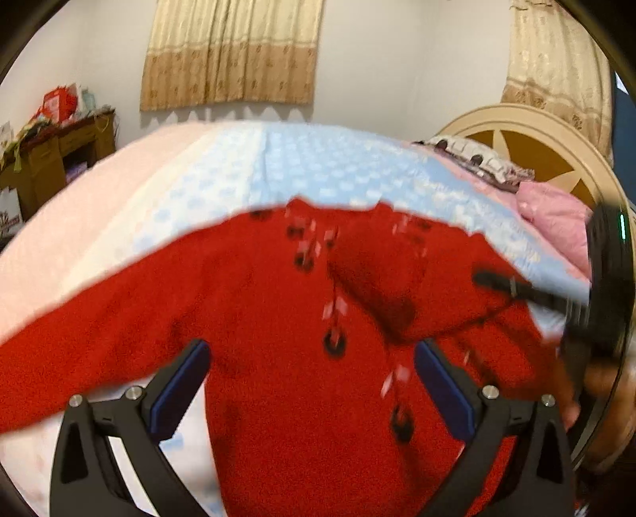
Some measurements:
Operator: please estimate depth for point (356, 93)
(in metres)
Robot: 1.675 m from the camera.
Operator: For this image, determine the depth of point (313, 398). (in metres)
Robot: I'd say 0.143 m.
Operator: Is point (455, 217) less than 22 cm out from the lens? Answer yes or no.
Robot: No.
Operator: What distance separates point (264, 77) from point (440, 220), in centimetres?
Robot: Just about 190.0 cm.
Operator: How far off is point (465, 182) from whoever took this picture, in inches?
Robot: The depth is 27.4 in.
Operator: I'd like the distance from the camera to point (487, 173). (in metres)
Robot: I'd estimate 0.830 m.
